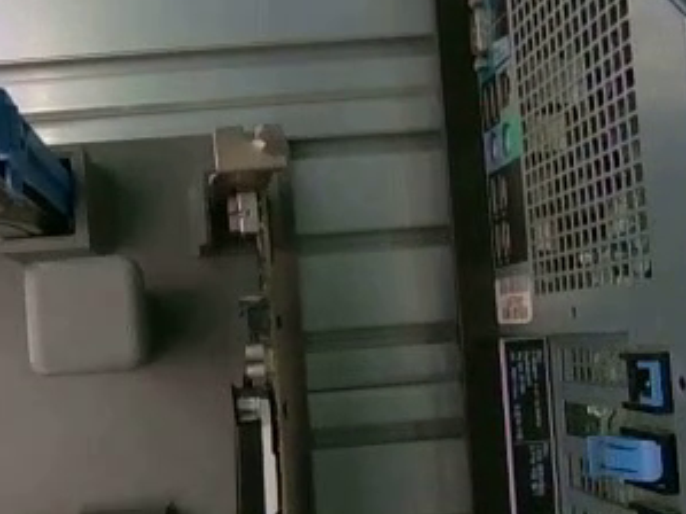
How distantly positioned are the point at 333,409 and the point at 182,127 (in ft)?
0.432

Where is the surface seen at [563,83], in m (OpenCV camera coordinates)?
(0.067, -0.053, 0.293)

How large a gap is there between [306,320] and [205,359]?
4.5 centimetres

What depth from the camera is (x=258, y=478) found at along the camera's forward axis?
284 mm

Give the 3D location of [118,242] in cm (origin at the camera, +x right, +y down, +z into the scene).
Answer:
(-9.0, -0.6, 35.8)

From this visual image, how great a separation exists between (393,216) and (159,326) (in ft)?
0.347

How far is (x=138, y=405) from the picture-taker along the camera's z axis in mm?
353

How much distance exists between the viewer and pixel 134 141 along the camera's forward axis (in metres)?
0.363

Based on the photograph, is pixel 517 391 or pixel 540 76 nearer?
pixel 540 76

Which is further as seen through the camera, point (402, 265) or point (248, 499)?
point (402, 265)

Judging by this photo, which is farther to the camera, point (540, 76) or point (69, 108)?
point (69, 108)

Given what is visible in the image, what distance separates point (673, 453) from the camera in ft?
0.764

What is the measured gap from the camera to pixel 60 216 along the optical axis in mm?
310

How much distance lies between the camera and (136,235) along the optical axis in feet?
1.179

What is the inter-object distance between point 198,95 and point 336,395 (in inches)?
5.35

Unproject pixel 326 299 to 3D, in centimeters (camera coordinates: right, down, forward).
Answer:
(-0.7, 1.8, 37.4)

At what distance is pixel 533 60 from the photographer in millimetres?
314

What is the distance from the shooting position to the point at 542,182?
0.313 metres

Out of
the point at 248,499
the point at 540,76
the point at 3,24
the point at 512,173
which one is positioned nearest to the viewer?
the point at 248,499

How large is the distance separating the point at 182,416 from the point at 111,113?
0.418 feet

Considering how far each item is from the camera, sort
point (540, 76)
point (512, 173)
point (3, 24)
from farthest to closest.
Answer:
point (3, 24)
point (512, 173)
point (540, 76)

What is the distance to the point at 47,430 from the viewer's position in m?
0.347

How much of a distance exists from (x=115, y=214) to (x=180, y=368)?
2.64 inches
